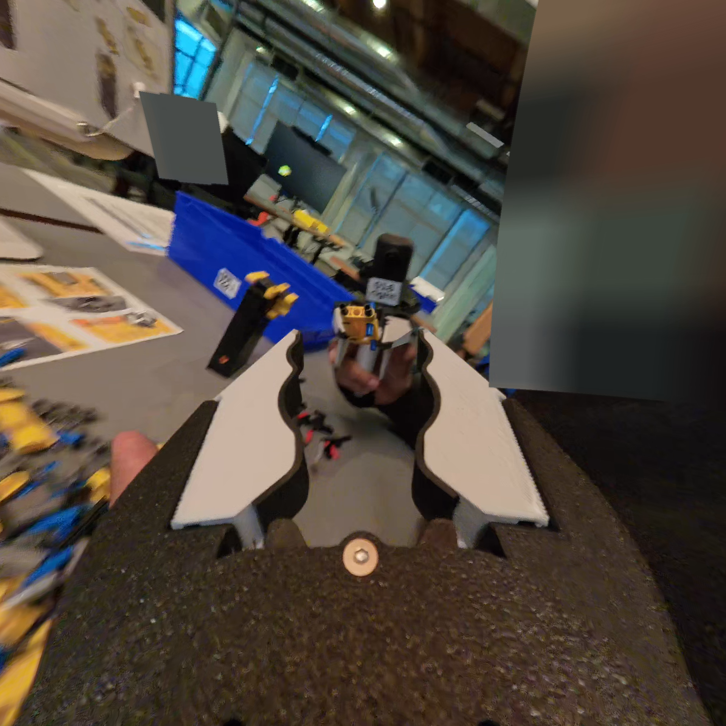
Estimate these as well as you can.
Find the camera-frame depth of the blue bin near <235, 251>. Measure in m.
Depth: 0.452 meters.
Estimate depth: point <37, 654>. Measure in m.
It's roughly 0.113 meters from the lens.
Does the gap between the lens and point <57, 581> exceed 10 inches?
No
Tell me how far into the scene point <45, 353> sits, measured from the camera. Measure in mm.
Estimated at 228 millimeters.
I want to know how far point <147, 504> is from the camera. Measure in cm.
Its depth is about 6.4 centimeters.
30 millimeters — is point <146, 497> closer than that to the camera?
No
